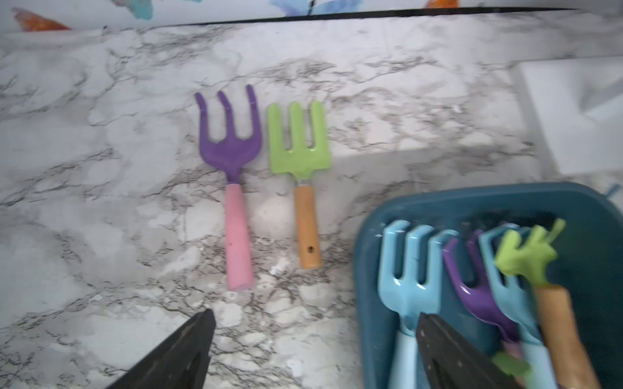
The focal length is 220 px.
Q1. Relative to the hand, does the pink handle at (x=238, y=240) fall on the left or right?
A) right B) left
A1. B

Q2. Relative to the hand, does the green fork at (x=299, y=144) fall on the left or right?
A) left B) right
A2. A

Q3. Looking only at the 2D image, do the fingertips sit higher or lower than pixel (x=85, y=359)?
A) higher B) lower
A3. A

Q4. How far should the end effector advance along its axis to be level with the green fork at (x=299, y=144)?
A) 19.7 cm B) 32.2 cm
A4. A

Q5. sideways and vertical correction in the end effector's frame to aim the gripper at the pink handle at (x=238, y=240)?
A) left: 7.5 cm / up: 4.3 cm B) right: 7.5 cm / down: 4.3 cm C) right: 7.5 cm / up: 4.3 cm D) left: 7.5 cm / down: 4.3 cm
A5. D

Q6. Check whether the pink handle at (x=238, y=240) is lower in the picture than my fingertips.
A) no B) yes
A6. A

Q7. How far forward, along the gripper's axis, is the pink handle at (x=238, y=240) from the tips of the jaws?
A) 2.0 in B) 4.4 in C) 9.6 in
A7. B

